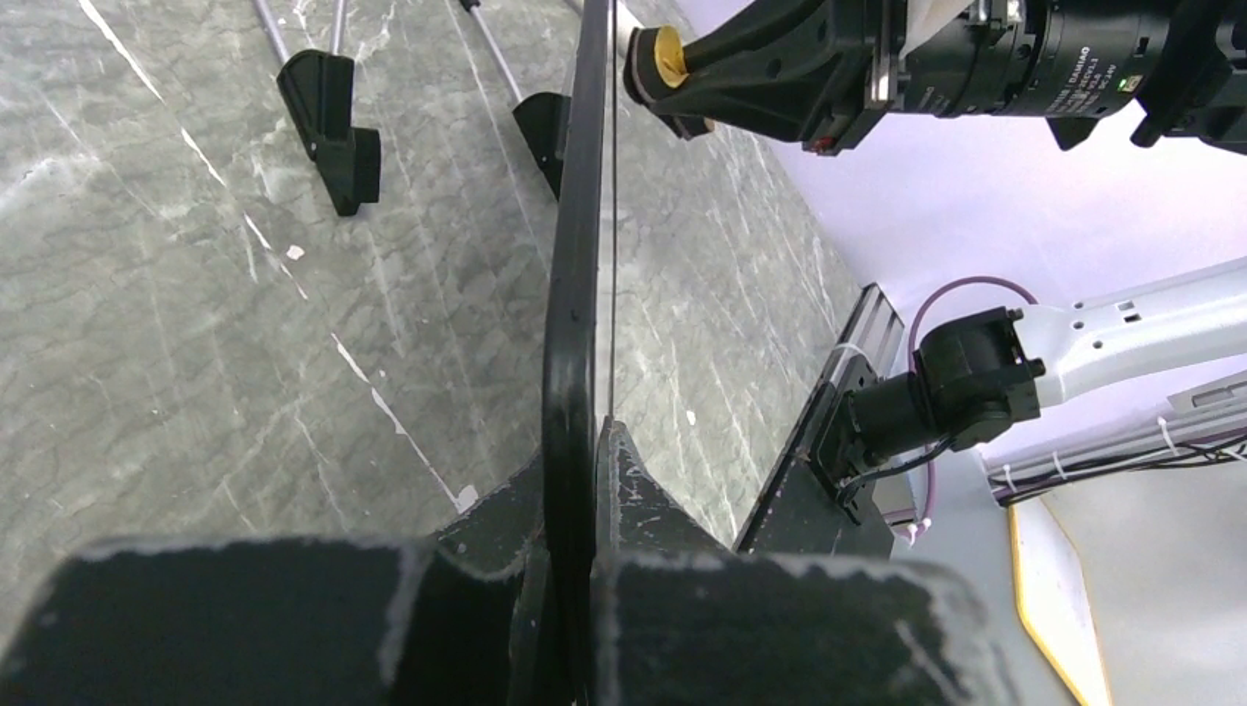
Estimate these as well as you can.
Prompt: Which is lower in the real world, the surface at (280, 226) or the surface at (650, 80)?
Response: The surface at (280, 226)

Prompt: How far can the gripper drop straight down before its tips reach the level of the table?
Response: 13.2cm

